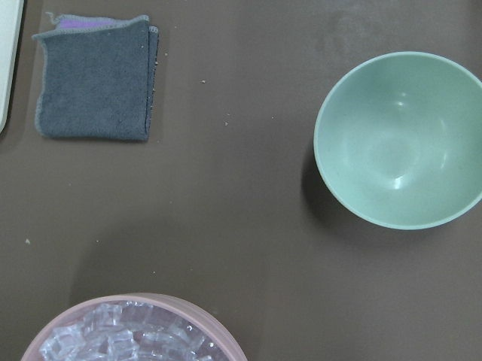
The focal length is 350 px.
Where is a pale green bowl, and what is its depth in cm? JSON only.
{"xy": [399, 127], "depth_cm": 31.2}
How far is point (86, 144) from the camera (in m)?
0.373
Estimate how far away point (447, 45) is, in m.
0.315
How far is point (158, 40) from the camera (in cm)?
36.4
